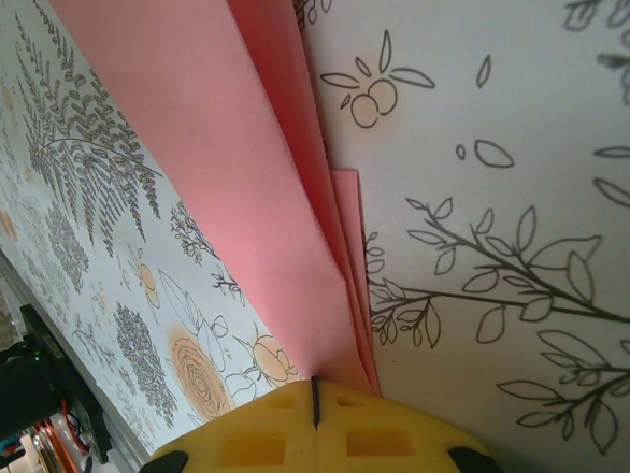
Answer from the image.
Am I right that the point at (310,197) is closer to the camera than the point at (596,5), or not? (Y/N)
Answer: N
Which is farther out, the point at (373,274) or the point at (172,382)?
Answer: the point at (172,382)
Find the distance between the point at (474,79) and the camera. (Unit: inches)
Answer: 2.0 inches
